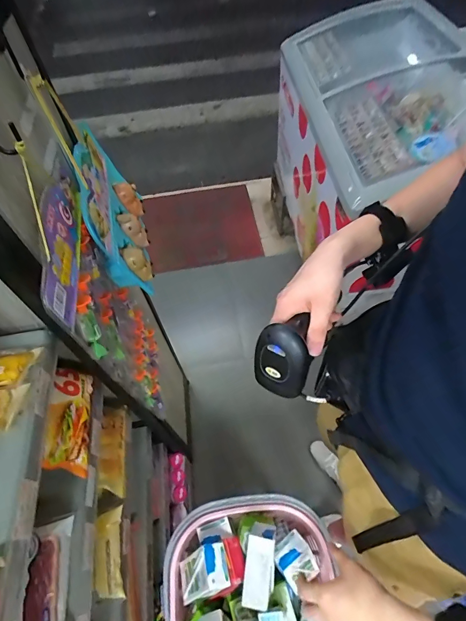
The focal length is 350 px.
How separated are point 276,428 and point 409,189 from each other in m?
1.564

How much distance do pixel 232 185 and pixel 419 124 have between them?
56.02 inches

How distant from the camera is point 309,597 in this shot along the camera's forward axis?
1.697 feet

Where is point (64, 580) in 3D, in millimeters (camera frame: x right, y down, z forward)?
(-221, 354, 462)

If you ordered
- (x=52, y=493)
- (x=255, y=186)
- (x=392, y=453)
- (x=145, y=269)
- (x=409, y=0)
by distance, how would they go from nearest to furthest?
1. (x=392, y=453)
2. (x=52, y=493)
3. (x=145, y=269)
4. (x=409, y=0)
5. (x=255, y=186)

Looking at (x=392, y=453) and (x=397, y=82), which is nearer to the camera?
(x=392, y=453)

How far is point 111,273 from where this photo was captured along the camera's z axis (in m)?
0.618

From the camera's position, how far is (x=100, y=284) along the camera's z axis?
1.958ft

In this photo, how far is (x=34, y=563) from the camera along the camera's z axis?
45.1 centimetres

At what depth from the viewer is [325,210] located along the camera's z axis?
1269mm

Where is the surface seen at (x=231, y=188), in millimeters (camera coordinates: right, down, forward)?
(-14, -901, 2609)

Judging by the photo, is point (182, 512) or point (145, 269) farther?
point (182, 512)

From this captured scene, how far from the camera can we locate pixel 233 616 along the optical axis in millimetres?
611

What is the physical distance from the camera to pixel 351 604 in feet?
1.522

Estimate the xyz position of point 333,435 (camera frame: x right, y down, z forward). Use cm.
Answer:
(14.9, 18.5, 52.1)

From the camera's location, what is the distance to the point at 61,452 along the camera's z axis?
0.505 metres

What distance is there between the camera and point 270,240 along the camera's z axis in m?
2.264

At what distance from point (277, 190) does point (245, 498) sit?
2055 millimetres

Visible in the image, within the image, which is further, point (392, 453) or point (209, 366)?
point (209, 366)

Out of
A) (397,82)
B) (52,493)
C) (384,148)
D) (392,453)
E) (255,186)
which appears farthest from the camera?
(255,186)

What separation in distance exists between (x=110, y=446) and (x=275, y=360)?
0.445 metres

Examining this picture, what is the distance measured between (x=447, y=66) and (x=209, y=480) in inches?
79.49

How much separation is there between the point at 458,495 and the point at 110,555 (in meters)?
0.551
